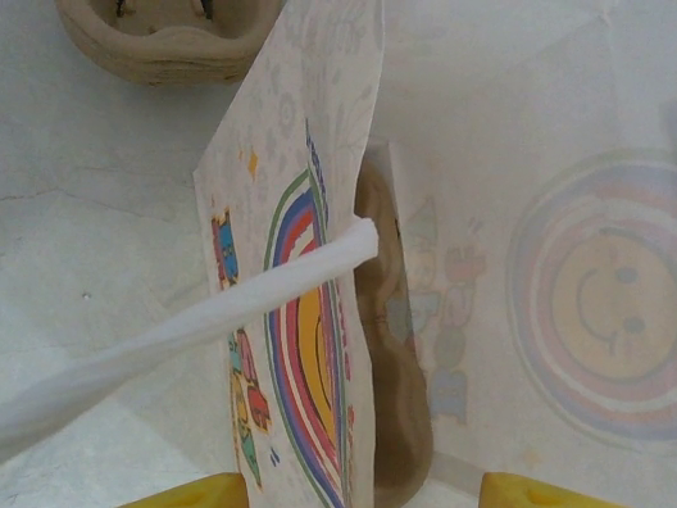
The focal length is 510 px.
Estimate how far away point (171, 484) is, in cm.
29.7
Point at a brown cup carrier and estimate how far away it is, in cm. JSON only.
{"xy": [399, 385], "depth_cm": 30.2}
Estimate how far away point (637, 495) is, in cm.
19.7
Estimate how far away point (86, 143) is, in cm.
28.2
